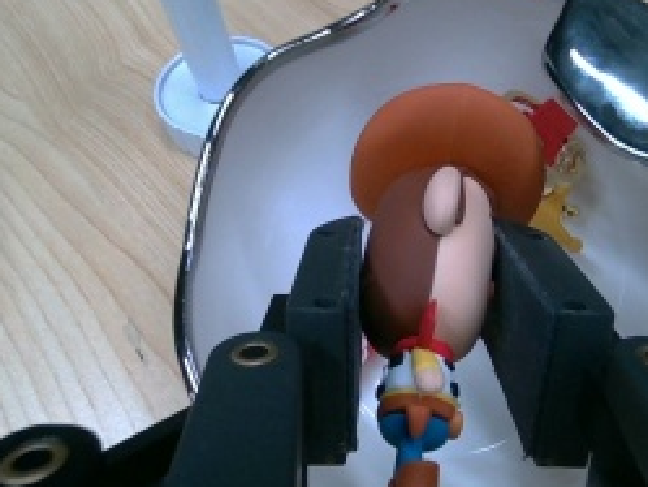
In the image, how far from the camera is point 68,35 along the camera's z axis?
0.303 m

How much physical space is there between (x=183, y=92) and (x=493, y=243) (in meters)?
0.188

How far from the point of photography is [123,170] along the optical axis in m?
0.252

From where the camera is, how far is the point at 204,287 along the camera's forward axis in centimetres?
14.1

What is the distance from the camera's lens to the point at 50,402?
205mm

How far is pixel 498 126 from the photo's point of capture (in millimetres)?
105

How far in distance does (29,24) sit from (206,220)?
0.235m

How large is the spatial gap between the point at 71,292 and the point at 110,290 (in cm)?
1.6

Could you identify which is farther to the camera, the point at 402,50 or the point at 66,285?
the point at 66,285

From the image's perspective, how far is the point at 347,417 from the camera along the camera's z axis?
3.18 inches

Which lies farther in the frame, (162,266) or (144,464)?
(162,266)

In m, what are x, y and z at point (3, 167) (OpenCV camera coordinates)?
(-0.141, -0.033, 0.265)

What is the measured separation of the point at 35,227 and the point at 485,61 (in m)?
0.194

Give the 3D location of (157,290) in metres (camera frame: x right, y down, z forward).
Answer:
(-0.062, 0.018, 0.220)

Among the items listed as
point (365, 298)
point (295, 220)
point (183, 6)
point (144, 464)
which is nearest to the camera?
point (144, 464)

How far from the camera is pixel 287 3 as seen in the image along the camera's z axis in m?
0.291

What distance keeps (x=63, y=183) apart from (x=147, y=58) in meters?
0.076

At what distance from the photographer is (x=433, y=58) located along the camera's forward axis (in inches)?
5.83

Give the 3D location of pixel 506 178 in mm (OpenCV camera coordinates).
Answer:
(37, -13, 112)

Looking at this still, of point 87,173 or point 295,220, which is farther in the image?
point 87,173

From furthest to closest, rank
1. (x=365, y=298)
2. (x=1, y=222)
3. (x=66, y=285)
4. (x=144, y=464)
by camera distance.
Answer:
(x=1, y=222) → (x=66, y=285) → (x=365, y=298) → (x=144, y=464)

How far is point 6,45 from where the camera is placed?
307 mm

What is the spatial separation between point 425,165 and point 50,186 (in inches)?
7.74
